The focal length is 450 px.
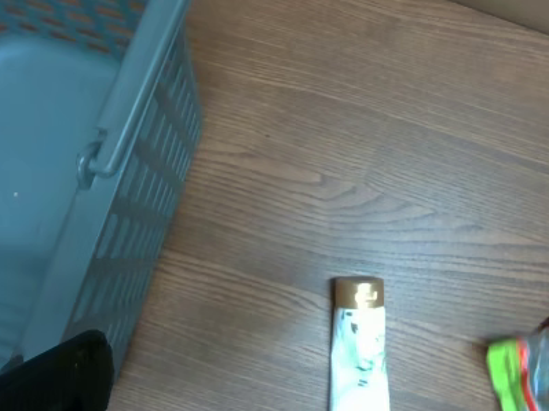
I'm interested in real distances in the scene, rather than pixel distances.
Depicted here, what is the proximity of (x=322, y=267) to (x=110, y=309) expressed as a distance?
0.210 meters

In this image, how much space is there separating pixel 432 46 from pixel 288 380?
15.84 inches

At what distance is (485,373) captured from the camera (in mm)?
446

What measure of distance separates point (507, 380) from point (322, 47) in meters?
0.407

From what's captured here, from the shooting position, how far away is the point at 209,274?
0.467 metres

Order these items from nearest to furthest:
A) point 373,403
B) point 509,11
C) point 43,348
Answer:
point 43,348, point 373,403, point 509,11

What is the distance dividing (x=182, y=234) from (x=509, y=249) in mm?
352

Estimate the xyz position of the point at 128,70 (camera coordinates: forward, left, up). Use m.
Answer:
(0.233, 0.071, 0.067)

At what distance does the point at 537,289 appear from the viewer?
457 millimetres

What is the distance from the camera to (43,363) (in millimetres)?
84

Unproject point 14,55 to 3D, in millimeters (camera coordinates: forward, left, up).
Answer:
(505, 267, 157)

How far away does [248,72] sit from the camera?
49.6 centimetres

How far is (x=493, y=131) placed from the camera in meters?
0.482

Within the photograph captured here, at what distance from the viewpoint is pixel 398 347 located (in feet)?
1.486

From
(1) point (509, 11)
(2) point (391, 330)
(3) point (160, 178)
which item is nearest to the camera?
(3) point (160, 178)

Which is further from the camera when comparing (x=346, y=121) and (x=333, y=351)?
(x=346, y=121)

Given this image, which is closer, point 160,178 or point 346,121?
point 160,178

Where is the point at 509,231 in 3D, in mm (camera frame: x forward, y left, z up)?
(466, -262, -29)

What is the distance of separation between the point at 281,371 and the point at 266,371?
0.049ft

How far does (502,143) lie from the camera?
48.0 centimetres

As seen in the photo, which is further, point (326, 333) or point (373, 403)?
point (326, 333)

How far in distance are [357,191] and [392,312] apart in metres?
0.133

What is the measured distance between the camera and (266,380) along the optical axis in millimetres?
452
